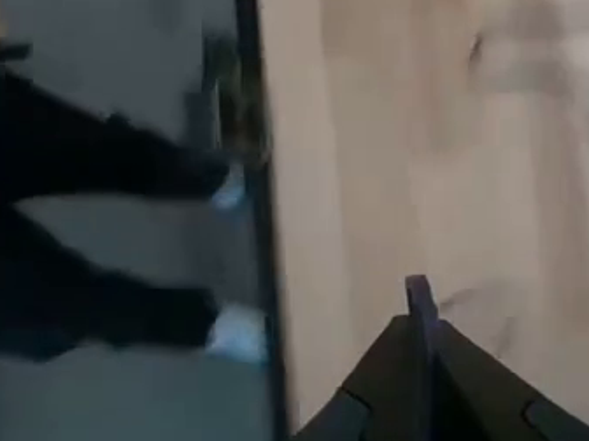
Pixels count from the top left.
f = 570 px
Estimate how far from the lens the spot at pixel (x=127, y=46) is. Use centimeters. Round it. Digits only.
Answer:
166
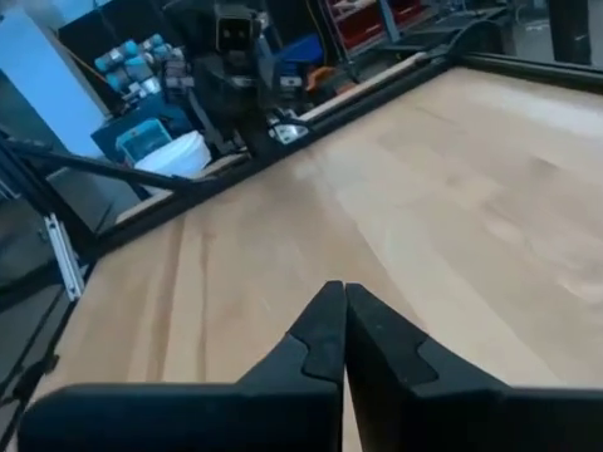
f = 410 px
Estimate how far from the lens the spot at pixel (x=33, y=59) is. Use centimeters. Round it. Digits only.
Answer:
443
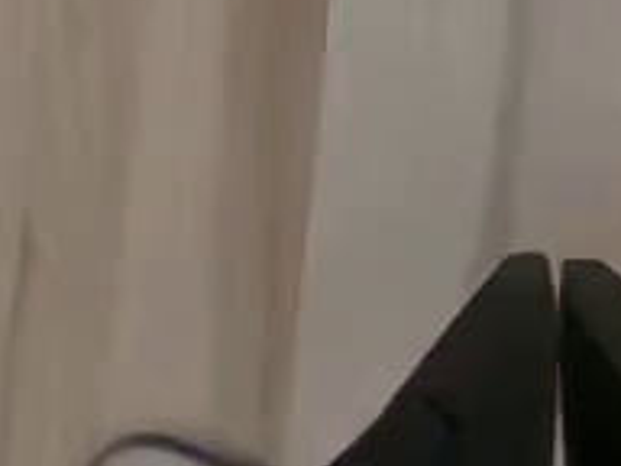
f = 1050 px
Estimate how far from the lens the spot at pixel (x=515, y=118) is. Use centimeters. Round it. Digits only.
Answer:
23
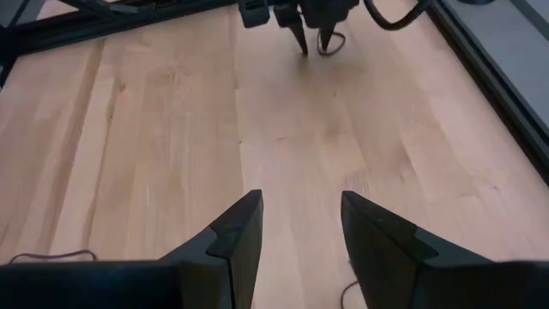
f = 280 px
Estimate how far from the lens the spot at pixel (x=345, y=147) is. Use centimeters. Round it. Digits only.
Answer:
33
